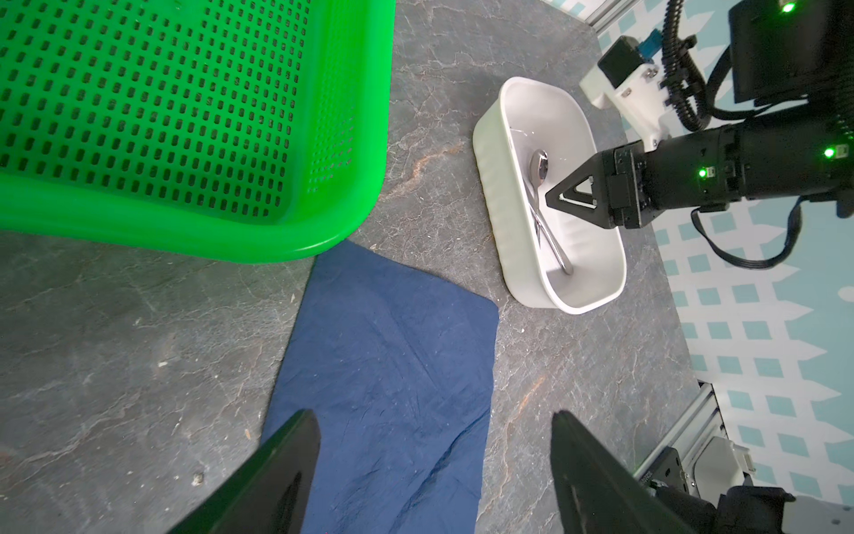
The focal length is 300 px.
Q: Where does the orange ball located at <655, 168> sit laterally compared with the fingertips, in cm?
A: not in this picture
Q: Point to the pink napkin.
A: no pink napkin in view
